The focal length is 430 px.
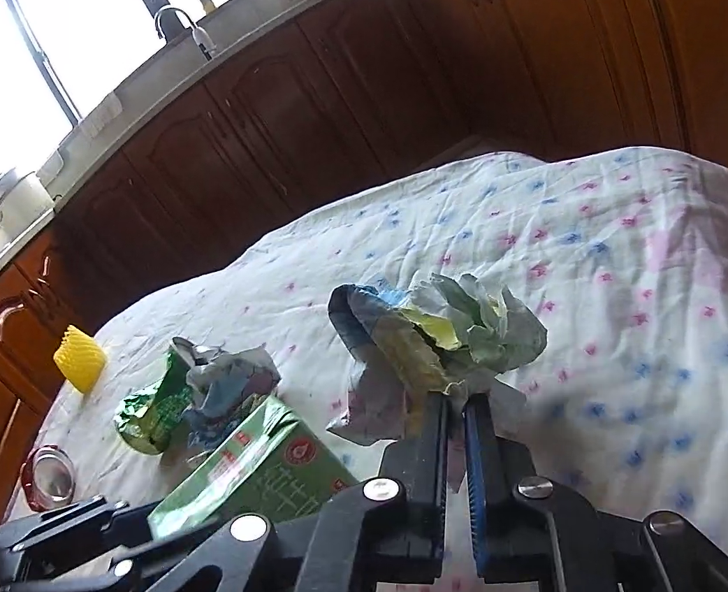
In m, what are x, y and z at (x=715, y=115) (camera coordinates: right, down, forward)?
(0.528, -0.288, 0.455)

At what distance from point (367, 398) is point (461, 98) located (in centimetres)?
143.2

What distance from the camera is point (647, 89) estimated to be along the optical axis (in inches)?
22.43

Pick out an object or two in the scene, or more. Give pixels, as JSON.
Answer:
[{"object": "yellow foam net", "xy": [81, 358]}, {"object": "red can", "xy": [49, 477]}]

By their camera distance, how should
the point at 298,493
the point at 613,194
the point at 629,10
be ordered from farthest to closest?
1. the point at 629,10
2. the point at 613,194
3. the point at 298,493

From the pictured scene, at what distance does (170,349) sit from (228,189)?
1.222 m

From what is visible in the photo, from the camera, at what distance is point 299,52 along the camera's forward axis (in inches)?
48.04

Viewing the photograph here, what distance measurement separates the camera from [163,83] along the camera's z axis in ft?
5.054

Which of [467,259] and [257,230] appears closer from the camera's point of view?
[467,259]

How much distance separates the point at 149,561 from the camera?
118 mm

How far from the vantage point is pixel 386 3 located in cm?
118.0

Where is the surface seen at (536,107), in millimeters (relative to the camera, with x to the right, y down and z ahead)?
(426, -490, 963)

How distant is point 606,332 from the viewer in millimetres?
157

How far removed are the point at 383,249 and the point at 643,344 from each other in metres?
0.198

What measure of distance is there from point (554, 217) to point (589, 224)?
0.023 metres

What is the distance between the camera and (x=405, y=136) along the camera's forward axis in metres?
1.431

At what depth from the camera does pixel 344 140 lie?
1.399 metres

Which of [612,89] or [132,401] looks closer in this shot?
[132,401]
